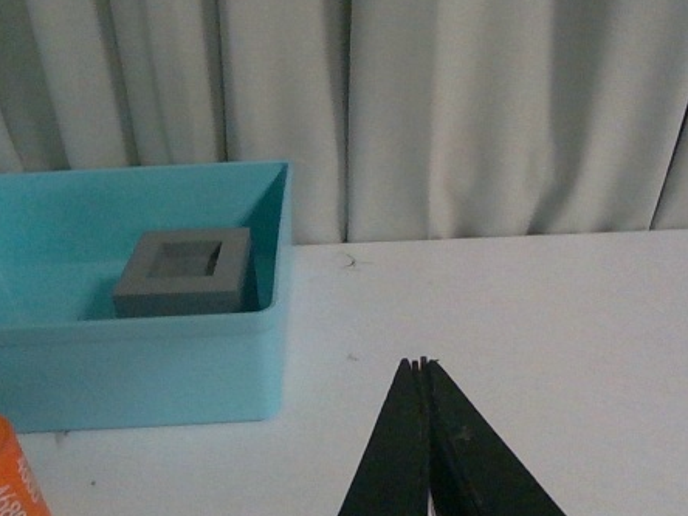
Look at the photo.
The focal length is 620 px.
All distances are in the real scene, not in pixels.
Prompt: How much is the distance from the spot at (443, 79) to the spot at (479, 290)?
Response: 191 millimeters

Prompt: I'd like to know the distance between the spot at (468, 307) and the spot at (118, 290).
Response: 290 millimeters

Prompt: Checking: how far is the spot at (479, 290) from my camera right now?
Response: 563 millimeters

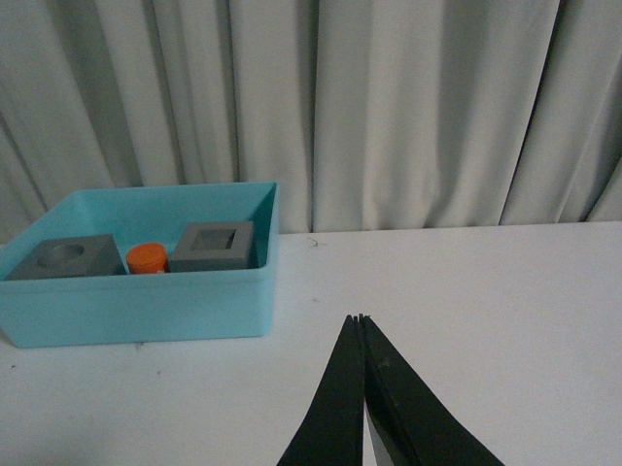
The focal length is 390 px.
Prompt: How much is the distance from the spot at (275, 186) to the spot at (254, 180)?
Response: 36 millimeters

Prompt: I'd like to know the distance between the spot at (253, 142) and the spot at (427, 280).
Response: 315 millimeters

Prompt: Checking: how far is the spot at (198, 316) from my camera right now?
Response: 424 millimeters

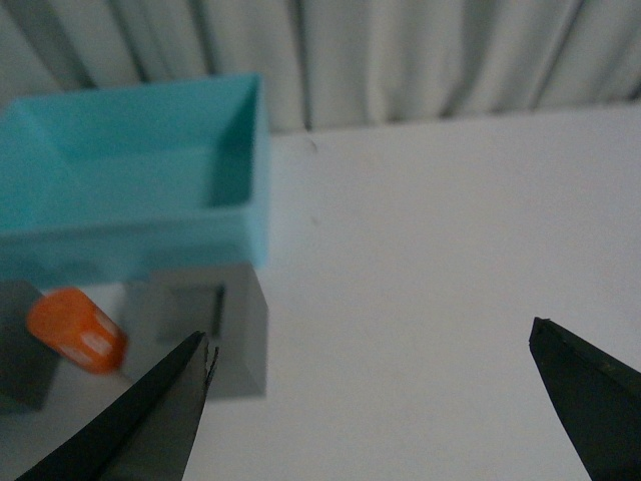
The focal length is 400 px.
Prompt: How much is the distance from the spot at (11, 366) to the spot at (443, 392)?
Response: 347 millimeters

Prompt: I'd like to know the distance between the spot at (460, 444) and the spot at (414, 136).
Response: 398 millimeters

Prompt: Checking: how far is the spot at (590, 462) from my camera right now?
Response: 82 millimeters

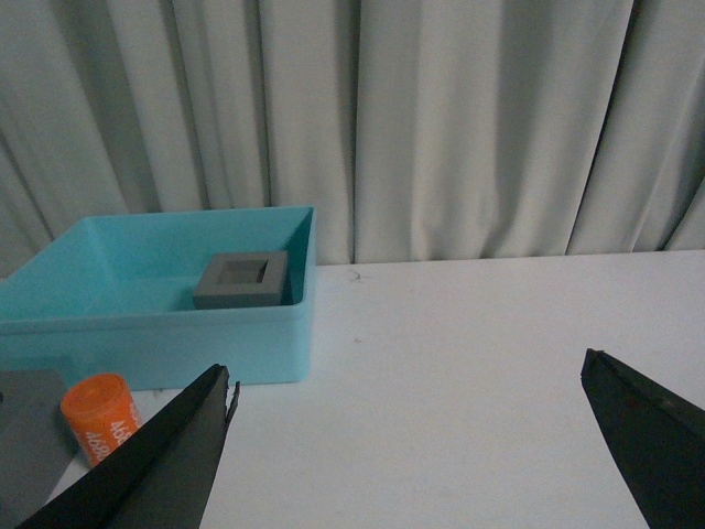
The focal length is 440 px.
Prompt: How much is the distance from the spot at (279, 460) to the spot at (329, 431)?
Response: 51 millimeters

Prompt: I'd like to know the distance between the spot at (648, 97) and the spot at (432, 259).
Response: 332 millimeters

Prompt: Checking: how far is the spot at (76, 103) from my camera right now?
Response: 522 millimeters

